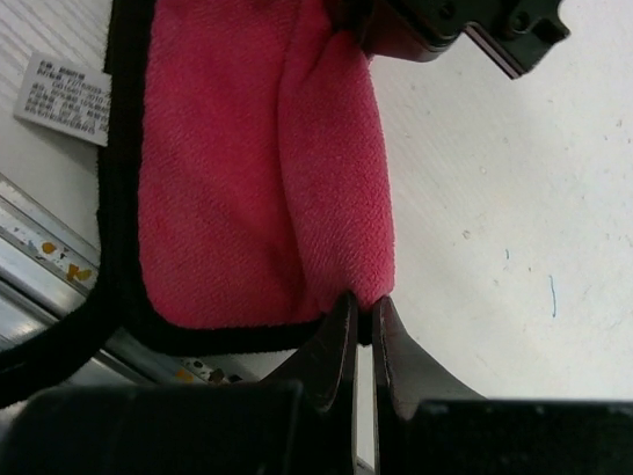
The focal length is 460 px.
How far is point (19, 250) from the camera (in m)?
0.137
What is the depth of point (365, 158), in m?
0.134
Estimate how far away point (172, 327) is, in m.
0.145
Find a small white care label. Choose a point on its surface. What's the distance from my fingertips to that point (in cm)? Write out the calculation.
Where the fingertips would meet: pixel (365, 309), depth ≈ 14.9 cm
Small white care label: pixel (65, 96), depth ≈ 14.3 cm
Forward = object depth - fingertip depth = 14.3 - 14.9 = -0.6 cm
Right of the fingertips ≈ -9.5 cm
Down from the fingertips ≈ -6.8 cm
Total distance = sqrt(forward^2 + right^2 + down^2) = sqrt((-0.6)^2 + (-9.5)^2 + (-6.8)^2) = 11.7 cm
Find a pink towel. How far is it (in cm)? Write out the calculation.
Pixel: (266, 206)
Opposite edges: (143, 148), (384, 148)
Size in the image = 384 - 143 = 241 px
True size ≈ 7.2 cm
Distance = focal length * true size / size in the image = 460 * 7.2 / 241 = 13.7 cm
